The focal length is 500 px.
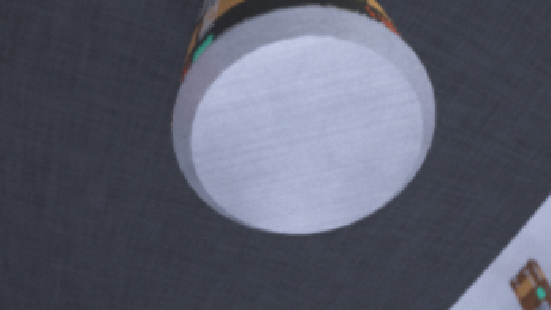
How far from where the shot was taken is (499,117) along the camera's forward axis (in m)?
0.252

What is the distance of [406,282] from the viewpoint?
325 mm

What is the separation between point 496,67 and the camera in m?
0.234

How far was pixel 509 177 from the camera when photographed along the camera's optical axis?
0.277m

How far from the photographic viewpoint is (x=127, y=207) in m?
0.271

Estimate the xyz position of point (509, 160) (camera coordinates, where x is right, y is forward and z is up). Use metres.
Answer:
(0.137, 0.269, -0.002)

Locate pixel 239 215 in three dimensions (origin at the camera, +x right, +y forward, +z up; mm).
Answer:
(-8, 103, -13)

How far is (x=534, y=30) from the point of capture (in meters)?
0.222

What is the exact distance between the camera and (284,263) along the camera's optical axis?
30.4cm

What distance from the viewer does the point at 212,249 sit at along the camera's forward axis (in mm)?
293
